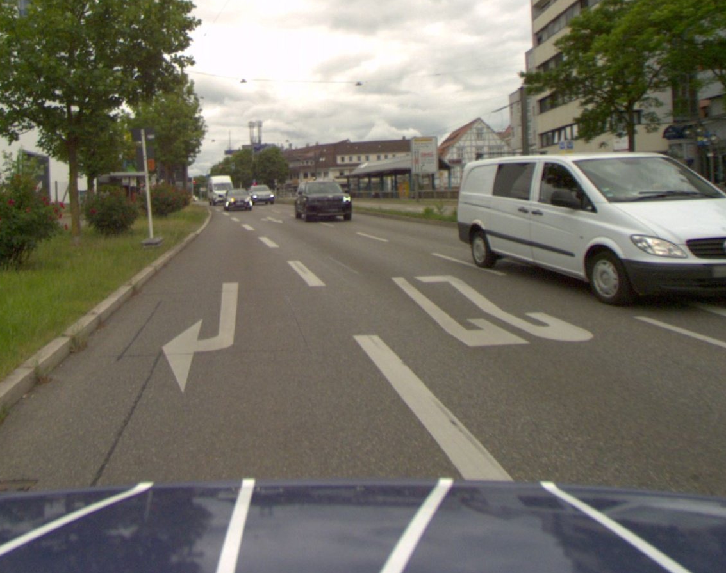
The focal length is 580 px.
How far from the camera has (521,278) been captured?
411 inches

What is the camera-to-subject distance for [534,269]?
9.18m

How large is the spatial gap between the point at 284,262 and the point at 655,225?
701 cm

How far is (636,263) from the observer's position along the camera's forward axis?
25.6 ft

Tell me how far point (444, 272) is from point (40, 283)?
6.96 m

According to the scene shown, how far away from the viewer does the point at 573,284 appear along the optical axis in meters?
8.23

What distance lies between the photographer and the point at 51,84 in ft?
38.4

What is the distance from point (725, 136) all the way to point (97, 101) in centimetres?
4756

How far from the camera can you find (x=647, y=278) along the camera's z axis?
7741mm

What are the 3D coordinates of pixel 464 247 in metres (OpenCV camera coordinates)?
(1.76, -0.75, 11.26)

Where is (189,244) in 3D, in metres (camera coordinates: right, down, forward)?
(-4.89, -1.14, 15.83)

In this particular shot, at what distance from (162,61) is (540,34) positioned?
205 feet

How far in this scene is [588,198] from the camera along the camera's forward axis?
31.7ft

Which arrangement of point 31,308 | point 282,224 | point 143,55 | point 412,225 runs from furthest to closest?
point 282,224 → point 412,225 → point 143,55 → point 31,308

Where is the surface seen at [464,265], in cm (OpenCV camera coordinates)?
(173, -43, 1125)

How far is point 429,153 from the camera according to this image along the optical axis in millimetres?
48413

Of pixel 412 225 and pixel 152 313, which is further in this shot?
pixel 412 225

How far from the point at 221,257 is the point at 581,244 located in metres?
8.10

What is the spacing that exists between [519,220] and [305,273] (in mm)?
3942

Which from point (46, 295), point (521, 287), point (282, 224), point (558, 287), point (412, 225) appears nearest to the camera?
point (46, 295)

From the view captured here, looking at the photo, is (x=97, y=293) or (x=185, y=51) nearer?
(x=97, y=293)

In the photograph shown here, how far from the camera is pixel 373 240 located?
669 inches

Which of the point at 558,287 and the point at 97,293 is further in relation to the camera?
the point at 558,287
